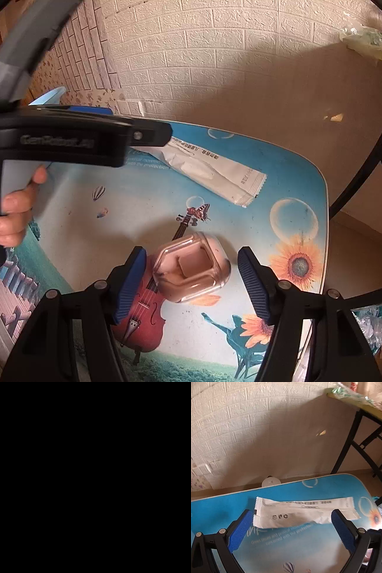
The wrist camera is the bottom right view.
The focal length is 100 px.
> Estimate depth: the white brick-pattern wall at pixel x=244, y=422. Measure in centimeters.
40.9 centimeters from the camera.
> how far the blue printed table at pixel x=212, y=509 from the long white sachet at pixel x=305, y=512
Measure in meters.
approx 0.175 meters
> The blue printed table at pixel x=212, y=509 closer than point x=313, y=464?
Yes.
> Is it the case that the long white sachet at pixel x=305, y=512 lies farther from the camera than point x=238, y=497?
No.
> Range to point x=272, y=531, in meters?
Close to 0.131 meters.
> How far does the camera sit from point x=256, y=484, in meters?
Its depth is about 0.792 meters.
